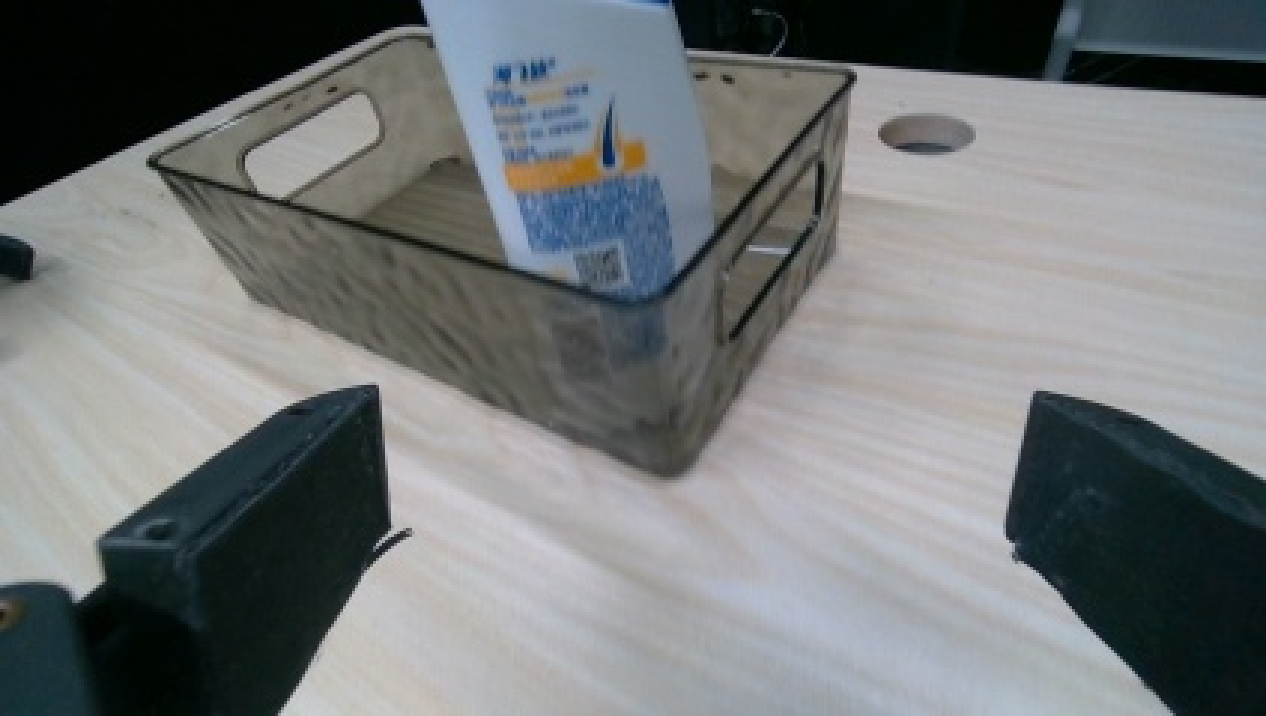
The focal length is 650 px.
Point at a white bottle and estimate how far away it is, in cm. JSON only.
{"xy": [565, 67], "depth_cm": 14.7}
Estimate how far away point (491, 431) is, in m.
0.243
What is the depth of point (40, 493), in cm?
25.3
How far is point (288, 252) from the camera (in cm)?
26.1
